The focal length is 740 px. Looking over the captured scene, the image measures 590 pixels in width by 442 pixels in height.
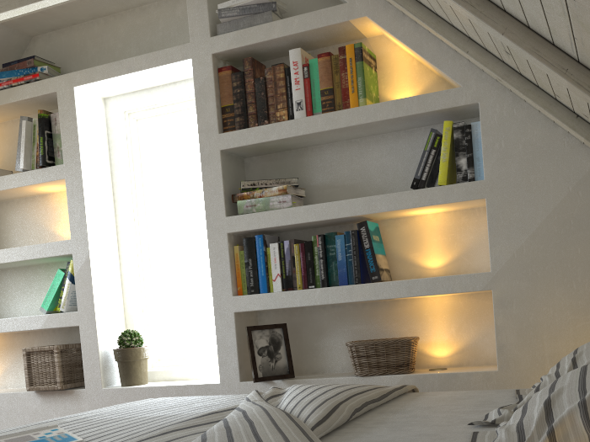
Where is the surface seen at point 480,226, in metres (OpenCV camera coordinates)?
(0.70, 0.02, 2.82)

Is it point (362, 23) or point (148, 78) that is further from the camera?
point (148, 78)

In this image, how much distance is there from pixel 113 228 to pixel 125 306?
0.36 metres

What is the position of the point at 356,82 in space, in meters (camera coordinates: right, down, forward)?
(0.23, -0.51, 2.89)

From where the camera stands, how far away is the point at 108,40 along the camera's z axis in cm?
361

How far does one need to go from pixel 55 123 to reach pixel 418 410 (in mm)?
2362

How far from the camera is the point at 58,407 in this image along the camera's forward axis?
10.9 feet

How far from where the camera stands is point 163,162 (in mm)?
3629

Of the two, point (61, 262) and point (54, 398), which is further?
point (61, 262)

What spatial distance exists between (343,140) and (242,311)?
801 millimetres

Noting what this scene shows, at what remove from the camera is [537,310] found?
2.51m

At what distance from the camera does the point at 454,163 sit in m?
2.82

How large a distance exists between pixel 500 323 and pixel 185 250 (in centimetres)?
159

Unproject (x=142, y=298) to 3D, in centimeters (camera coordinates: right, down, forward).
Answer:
(-72, 37, 352)

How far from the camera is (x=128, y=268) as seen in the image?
3.47m

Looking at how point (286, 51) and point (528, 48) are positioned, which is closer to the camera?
point (528, 48)

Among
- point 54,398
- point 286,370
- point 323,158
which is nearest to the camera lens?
point 286,370

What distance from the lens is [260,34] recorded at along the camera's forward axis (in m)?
3.05

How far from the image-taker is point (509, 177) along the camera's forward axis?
2.60 meters

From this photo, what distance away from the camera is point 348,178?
3060 millimetres

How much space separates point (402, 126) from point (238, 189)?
732 mm

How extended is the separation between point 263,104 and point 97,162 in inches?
35.2

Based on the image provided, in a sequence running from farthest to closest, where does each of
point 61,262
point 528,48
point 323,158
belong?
point 61,262
point 323,158
point 528,48
